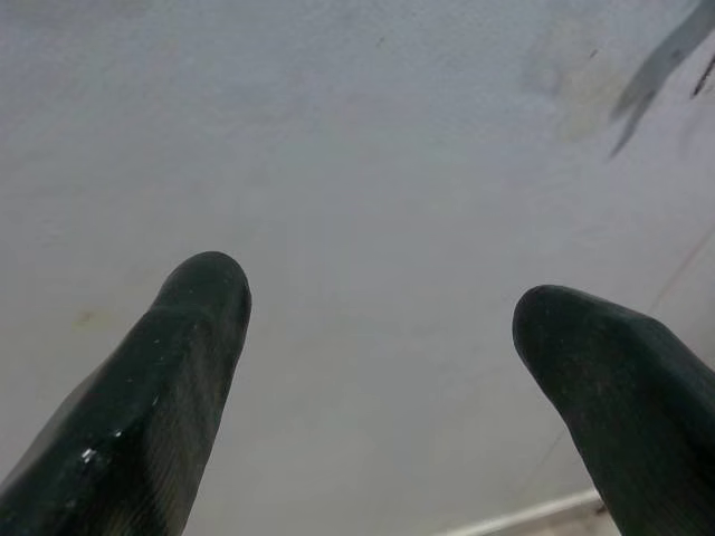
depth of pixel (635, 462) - 0.07 metres
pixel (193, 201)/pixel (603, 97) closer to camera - pixel (193, 201)
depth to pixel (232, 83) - 0.22 metres
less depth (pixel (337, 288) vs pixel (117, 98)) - pixel (117, 98)
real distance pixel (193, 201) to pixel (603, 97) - 0.27 metres
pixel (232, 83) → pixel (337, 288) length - 0.16 metres
